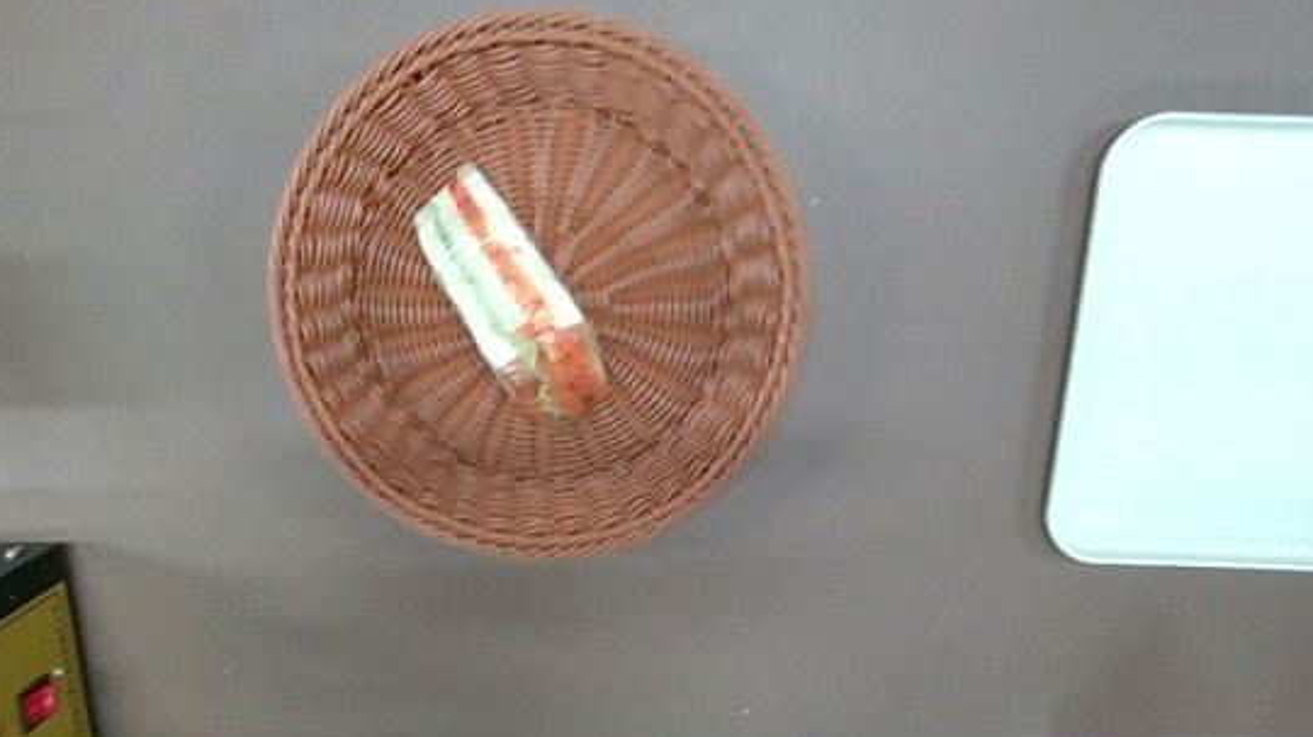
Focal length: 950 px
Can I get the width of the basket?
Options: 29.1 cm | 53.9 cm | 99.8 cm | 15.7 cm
29.1 cm
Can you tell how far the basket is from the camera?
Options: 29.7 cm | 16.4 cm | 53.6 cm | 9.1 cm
53.6 cm
